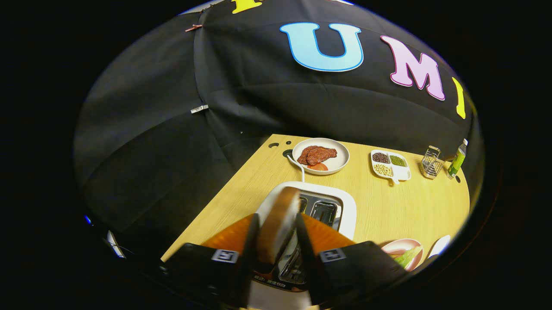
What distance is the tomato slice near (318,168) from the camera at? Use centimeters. 45.3 centimeters
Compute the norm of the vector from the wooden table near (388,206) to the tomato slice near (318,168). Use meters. 0.269 meters
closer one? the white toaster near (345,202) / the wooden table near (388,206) the white toaster
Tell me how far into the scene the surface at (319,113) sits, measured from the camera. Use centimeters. 57.9 centimeters
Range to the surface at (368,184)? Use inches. 14.4 inches
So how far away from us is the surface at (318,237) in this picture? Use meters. 0.089 meters
